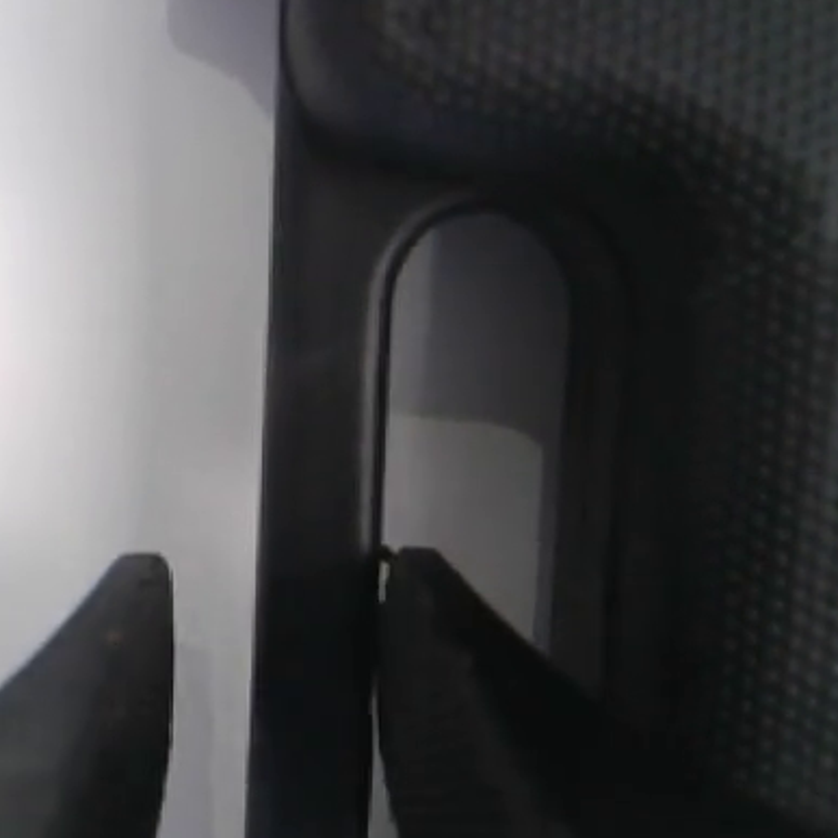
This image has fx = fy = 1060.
[request] How far to the left or right of where the gripper is pointing is the handle bar near (312, 351) in mm? Reply in plain English.
[reply] The side-to-side move that centers the gripper on the handle bar near (312, 351) is 4 mm to the right.
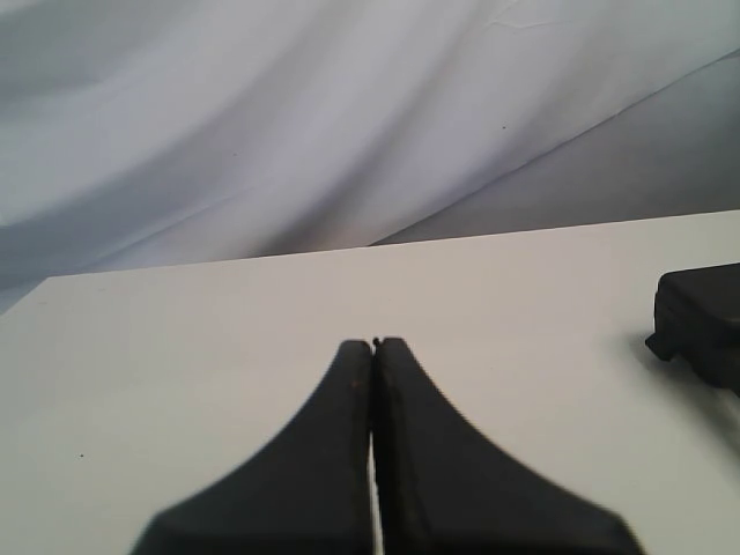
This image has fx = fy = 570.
[request] How far to the left or right of where the gripper is pointing is the case near (701, 318) in mm? Reply in plain English.
[reply] The side-to-side move that centers the gripper on the case near (701, 318) is 231 mm to the right.
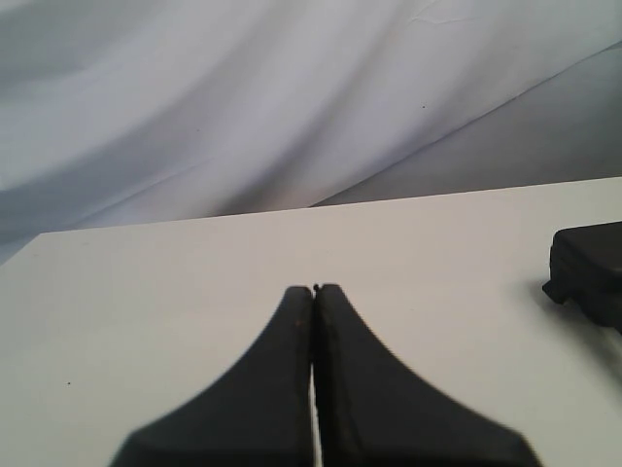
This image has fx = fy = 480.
[request] How far to the left or right of where the gripper is pointing is the case near (592, 273) in mm? Reply in plain English.
[reply] The side-to-side move that centers the gripper on the case near (592, 273) is 232 mm to the right.
